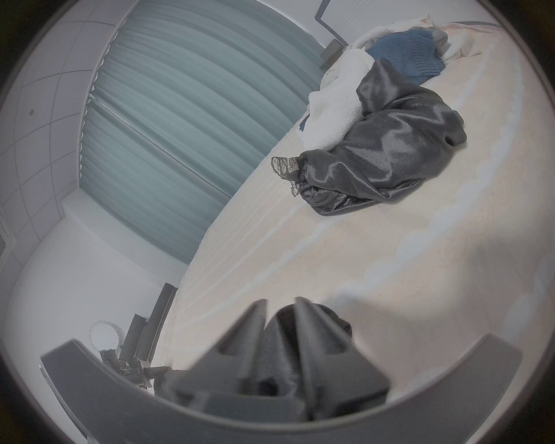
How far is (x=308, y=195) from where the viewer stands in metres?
0.19

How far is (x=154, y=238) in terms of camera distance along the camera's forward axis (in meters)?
1.92

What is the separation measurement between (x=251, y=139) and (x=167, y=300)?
237.2 cm

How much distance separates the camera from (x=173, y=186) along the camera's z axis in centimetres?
147.0

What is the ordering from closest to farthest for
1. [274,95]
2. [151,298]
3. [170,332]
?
1. [170,332]
2. [274,95]
3. [151,298]

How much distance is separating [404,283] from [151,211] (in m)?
2.37

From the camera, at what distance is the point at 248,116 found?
1.14m

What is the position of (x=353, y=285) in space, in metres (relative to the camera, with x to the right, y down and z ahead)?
(0.058, 0.047, 0.101)

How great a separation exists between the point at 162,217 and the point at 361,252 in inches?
89.72

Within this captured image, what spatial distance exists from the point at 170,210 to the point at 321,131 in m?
2.05

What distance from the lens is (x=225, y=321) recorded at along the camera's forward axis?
21.0 centimetres

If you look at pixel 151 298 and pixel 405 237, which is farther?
pixel 151 298

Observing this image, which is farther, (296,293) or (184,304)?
(184,304)

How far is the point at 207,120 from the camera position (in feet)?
3.66

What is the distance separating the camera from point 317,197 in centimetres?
16.6

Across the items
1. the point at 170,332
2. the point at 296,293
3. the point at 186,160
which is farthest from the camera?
the point at 186,160

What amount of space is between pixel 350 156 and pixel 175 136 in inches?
65.63

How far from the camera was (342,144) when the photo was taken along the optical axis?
0.15 m

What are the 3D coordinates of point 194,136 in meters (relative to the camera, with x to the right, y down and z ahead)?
(-0.778, -0.808, 1.192)

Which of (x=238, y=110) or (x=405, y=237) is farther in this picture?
(x=238, y=110)

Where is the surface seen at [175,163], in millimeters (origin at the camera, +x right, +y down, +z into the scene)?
(-1066, -613, 1324)

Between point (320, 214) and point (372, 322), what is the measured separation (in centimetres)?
12.7

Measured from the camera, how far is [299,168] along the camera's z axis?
183 mm
